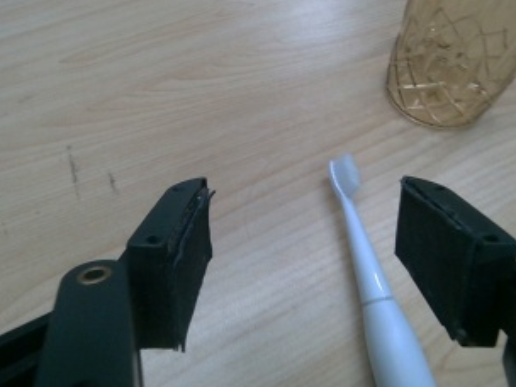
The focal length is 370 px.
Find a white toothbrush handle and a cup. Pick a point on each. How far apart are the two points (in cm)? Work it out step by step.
White toothbrush handle: at (399, 367), depth ≈ 15.5 cm
Cup: at (479, 24), depth ≈ 17.3 cm
Gap across the image ≈ 15.9 cm
Depth gap = 17.3 - 15.5 = 1.8 cm
Distance = sqrt(gap across the image^2 + depth gap^2) = sqrt(15.9^2 + 1.8^2) = 16.0 cm
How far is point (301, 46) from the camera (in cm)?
27.8
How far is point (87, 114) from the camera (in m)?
0.247
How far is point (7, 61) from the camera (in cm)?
27.1
